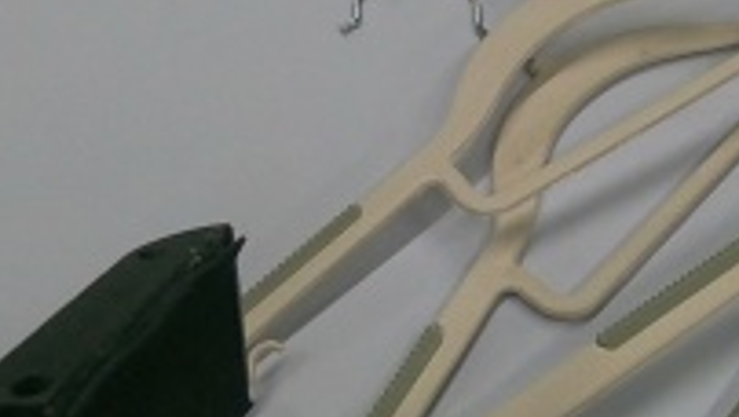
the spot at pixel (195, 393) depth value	8.6 centimeters
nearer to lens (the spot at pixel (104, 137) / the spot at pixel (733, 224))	The spot at pixel (733, 224)
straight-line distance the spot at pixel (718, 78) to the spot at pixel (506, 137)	7.8 centimeters
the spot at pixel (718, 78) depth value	25.9 centimeters
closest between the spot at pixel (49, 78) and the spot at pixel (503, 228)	The spot at pixel (503, 228)
